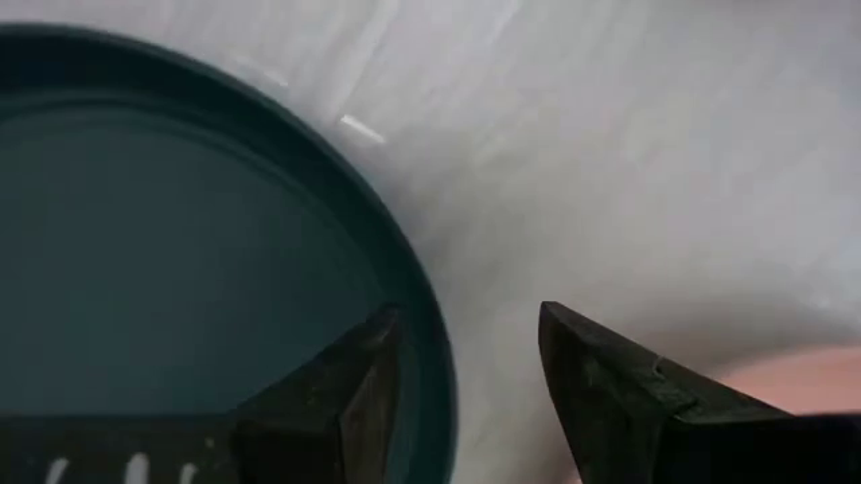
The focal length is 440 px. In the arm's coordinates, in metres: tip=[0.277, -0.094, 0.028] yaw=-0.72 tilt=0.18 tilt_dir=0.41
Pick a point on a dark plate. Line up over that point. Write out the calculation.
Dark plate: pixel (205, 248)
Where the gripper would land: (454, 280)
Offset right in the picture ≈ -0.082 m
Offset up in the picture ≈ 0.012 m
Picture right, in the arm's axes = (cos(yaw), sin(yaw)) = (cos(-0.72), sin(-0.72)) = (0.752, -0.659)
Picture up, in the arm's axes = (-sin(yaw), cos(yaw)) = (0.659, 0.752)
Move = offset right × picture right + offset up × picture up = -0.082 × (0.752, -0.659) + 0.012 × (0.659, 0.752) = (-0.054, 0.063) m
Target = tip + move = (0.277, -0.094) + (-0.054, 0.063) = (0.223, -0.031) m
Length of the move = √((-0.054)² + 0.063²) = 0.083 m
Lined up before the move (within 0.02 m)? 0.083 ≥ 0.02, so no
